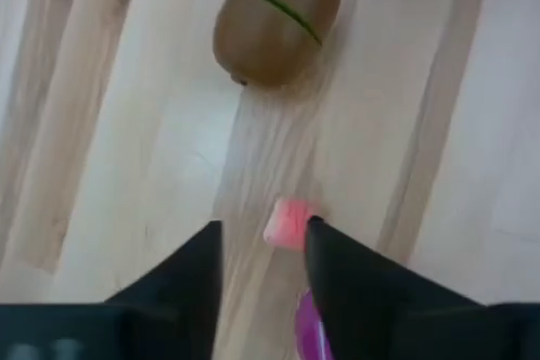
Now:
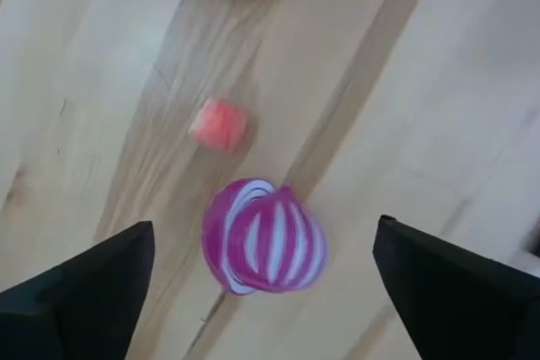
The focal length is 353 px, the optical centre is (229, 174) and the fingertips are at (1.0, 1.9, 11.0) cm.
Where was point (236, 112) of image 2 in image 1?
[306, 210]
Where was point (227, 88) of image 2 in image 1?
[292, 187]
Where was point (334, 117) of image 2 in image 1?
[409, 195]
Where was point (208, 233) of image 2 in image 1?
[303, 341]
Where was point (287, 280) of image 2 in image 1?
out of view
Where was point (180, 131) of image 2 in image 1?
[255, 235]
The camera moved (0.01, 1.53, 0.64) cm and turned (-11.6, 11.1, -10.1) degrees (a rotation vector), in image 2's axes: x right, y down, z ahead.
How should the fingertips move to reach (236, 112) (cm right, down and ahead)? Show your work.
In image 1: (306, 210)
Lens distortion: small
Corrected for the turn = (306, 210) rotated by (11.6, -11.1, 10.1) degrees = (235, 145)
Parallax in y = 145 - 112 = 33 px
Pixels from centre = 145 - 174 = -29 px
Depth = (focal length * move down - pixels from centre * move ahead) / parallax = (353 * 1.53 - (-29) * 0.64) / 33 = (540.09 - (-18.56)) / 33 = 558.65 / 33 = 16.9 cm
Right of the camera = (x - centre x) * depth / focal length = (236 - 229) * 16.9 / 353 = 0.3 cm
Down from the camera = (y - centre y) * depth / focal length = (112 - 174) * 16.9 / 353 = -3.0 cm
Offset = (right, down, depth) - fingertips = (0.3, -3.0, 16.9) - (1.0, 1.9, 11.0) = (-0.7, -4.9, 5.9) cm
Would the fingertips close on that exact spot? no
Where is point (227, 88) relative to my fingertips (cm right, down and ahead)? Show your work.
In image 1: (292, 187)
Lens distortion: small
Corrected for the turn = (292, 187) rotated by (11.6, -11.1, 10.1) degrees = (226, 120)
Parallax in y = 120 - 88 = 32 px
Pixels from centre = 120 - 174 = -54 px
Depth = (focal length * move down - pixels from centre * move ahead) / parallax = (353 * 1.53 - (-54) * 0.64) / 32 = (540.09 - (-34.56)) / 32 = 574.65 / 32 = 18.0 cm
Right of the camera = (x - centre x) * depth / focal length = (227 - 229) * 18.0 / 353 = -0.1 cm
Down from the camera = (y - centre y) * depth / focal length = (88 - 174) * 18.0 / 353 = -4.4 cm
Offset = (right, down, depth) - fingertips = (-0.1, -4.4, 18.0) - (1.0, 1.9, 11.0) = (-1.1, -6.3, 7.0) cm
Would the fingertips close on that exact spot? no
